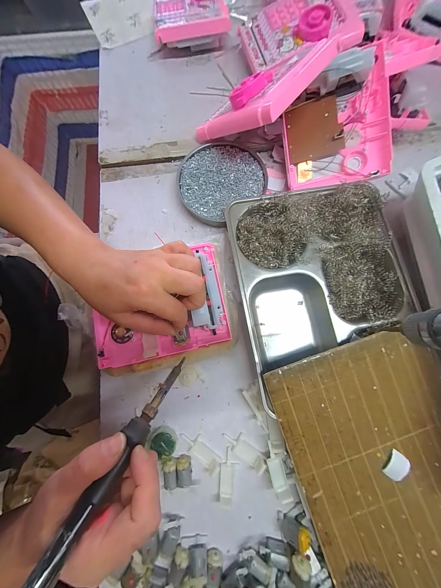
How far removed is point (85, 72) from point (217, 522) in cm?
143.9

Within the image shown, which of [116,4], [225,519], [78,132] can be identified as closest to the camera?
[225,519]

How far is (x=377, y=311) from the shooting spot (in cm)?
26.3

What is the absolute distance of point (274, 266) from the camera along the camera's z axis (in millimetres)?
279

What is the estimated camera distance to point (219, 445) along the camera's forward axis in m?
0.27

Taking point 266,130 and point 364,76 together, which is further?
point 266,130

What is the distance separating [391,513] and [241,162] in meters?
0.48

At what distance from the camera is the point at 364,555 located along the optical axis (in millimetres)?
219

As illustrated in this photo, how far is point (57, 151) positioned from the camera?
1.10 metres

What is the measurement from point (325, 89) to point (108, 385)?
19.61 inches

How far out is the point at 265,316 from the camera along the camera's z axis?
0.29 meters

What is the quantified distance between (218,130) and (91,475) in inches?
15.65

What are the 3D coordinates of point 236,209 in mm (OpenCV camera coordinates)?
(23, -117, 282)

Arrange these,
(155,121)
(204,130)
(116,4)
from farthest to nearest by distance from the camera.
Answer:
(116,4), (155,121), (204,130)

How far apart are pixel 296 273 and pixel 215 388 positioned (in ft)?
0.62

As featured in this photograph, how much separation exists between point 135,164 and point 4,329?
0.30m

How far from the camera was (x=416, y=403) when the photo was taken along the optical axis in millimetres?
234

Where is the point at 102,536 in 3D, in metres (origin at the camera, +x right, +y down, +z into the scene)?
(-0.076, 0.157, 0.132)

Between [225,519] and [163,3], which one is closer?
[225,519]

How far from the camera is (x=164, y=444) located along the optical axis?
0.25 metres

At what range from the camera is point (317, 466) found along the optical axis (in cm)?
22.8

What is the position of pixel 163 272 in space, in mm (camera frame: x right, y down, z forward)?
(-55, -21, 195)

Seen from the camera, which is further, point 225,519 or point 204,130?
point 204,130
